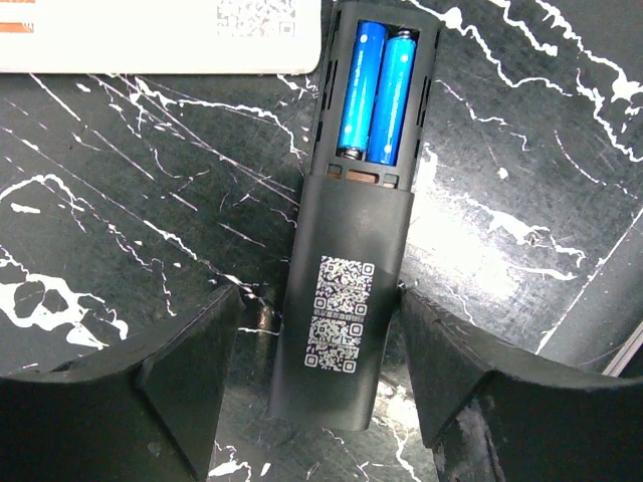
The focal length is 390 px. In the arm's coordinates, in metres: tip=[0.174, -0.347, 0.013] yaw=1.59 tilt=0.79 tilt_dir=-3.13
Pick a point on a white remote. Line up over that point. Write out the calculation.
White remote: pixel (47, 35)
Spot straight below the gripper: (317, 295)
Offset right in the image ~ -0.099 m
Offset up in the image ~ 0.096 m
Image right, in the arm's axes = (cos(yaw), sin(yaw)) = (cos(1.59), sin(1.59)) = (-0.019, 1.000)
Image up, in the arm's axes = (-sin(yaw), cos(yaw)) = (-1.000, -0.019)
Move = offset right * image right + offset up * image up = -0.099 * (-0.019, 1.000) + 0.096 * (-1.000, -0.019) = (-0.094, -0.101) m
Goal = tip + move = (0.174, -0.347) + (-0.094, -0.101) = (0.080, -0.448) m
Length of the move = sqrt((-0.094)**2 + (-0.101)**2) = 0.138 m
Already lined up (within 0.02 m)? 0.138 >= 0.02, so no
